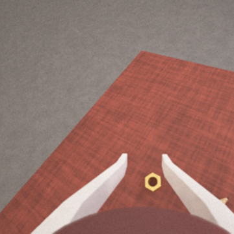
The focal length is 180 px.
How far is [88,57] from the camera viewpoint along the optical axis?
1.759 meters

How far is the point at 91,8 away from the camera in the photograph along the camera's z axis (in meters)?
2.375

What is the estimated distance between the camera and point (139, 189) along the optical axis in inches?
8.82

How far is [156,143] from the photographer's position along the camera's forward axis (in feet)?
0.826

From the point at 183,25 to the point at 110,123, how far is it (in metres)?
1.737

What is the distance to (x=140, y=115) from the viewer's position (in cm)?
28.9

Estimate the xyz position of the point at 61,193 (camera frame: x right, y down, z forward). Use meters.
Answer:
(-0.073, 0.106, 0.256)

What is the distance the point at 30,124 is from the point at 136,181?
139.2 cm

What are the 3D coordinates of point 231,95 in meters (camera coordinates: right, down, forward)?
(0.183, -0.034, 0.255)

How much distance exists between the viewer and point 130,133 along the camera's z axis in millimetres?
275

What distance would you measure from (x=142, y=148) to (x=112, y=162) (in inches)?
1.83

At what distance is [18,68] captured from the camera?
78.14 inches

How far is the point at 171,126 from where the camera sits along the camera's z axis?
10.20 inches

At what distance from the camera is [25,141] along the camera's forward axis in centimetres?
136.7

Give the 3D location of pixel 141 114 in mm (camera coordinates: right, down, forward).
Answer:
(42, -4, 290)
